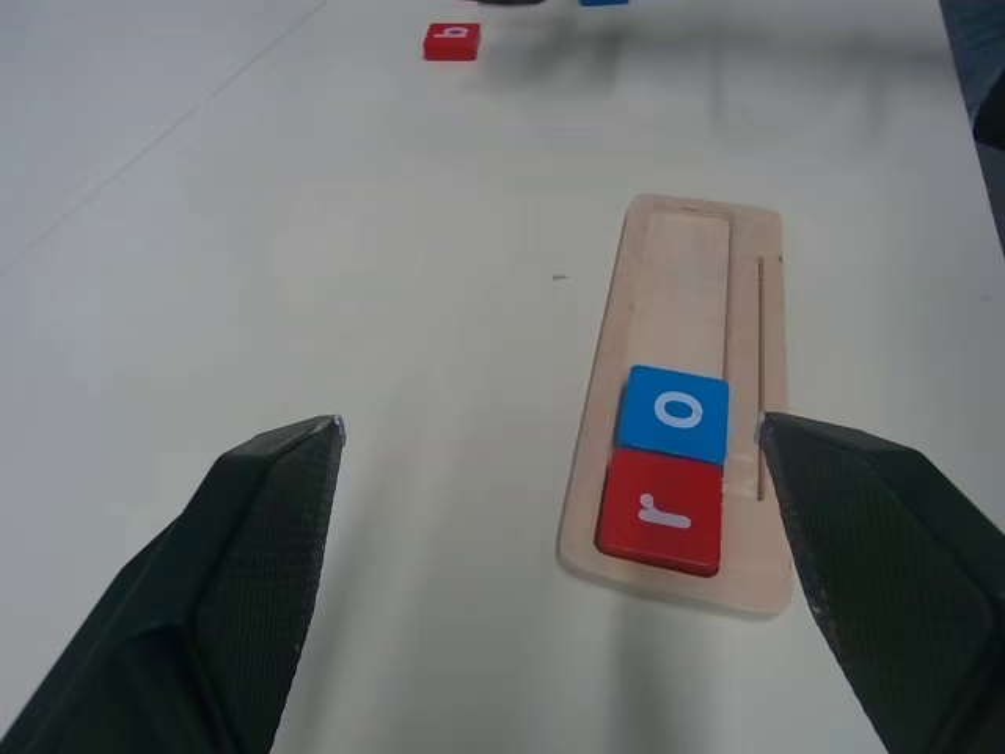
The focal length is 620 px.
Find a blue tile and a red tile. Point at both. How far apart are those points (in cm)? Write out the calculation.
Blue tile: pixel (676, 412), depth ≈ 18.4 cm
Red tile: pixel (661, 511), depth ≈ 16.5 cm
Difference across the image ≈ 2.7 cm
Depth difference = 18.4 - 16.5 = 1.9 cm
Total distance = √(difference across the image² + depth difference²) = √(2.7² + 1.9²) = 3.3 cm
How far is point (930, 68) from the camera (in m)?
0.338
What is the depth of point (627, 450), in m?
0.177
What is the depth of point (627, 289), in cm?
22.6
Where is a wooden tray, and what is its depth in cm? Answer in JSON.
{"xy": [696, 305], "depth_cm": 22.1}
